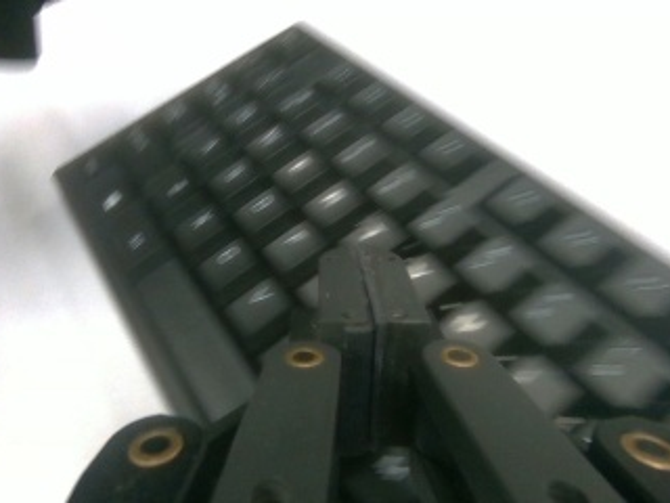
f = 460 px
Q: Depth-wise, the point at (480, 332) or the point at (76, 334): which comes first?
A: the point at (480, 332)
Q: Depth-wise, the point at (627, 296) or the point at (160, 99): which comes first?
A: the point at (627, 296)
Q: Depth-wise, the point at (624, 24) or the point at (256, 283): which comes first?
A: the point at (256, 283)
